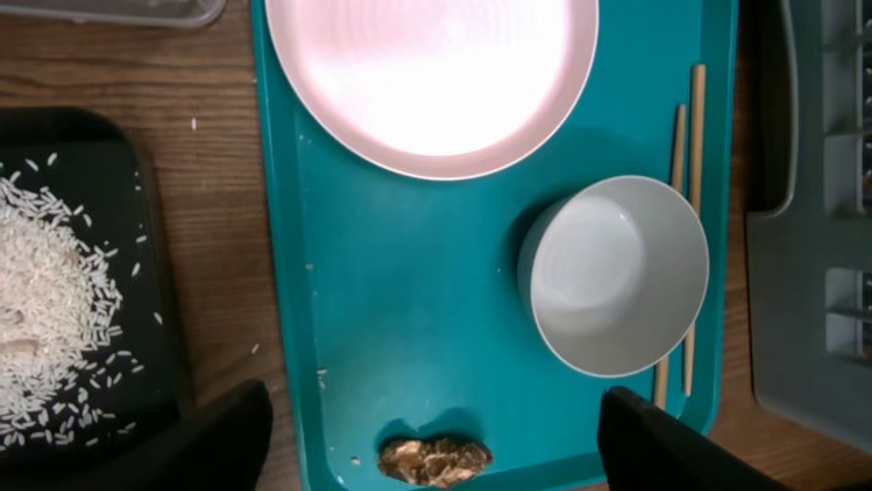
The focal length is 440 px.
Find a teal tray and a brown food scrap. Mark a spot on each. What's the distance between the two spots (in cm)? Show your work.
Teal tray: pixel (406, 319), depth ~ 27.9 cm
Brown food scrap: pixel (443, 463), depth ~ 27.5 cm
Difference in the image plane ~ 9.2 cm
Depth difference = 27.9 - 27.5 = 0.4 cm
Straight-line distance = sqrt(difference in the image plane**2 + depth difference**2) = sqrt(9.2**2 + 0.4**2) = 9.2 cm
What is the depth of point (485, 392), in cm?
29.8
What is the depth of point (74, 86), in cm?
22.3
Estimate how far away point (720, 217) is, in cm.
31.1
